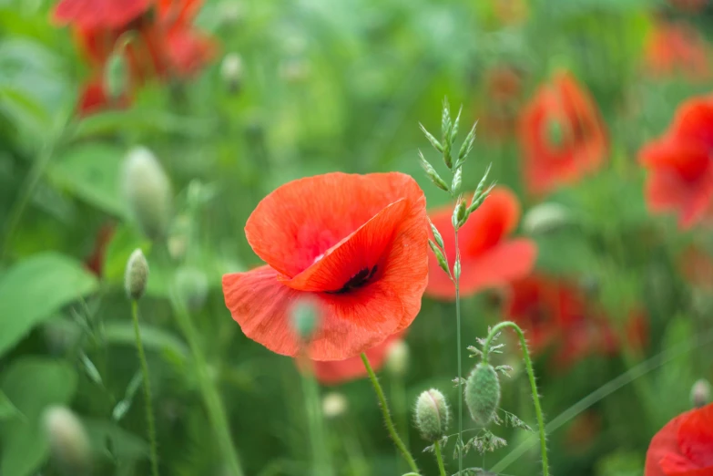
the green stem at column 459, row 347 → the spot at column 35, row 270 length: 8 inches
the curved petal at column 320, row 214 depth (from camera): 15 inches
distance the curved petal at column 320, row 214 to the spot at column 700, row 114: 10 inches
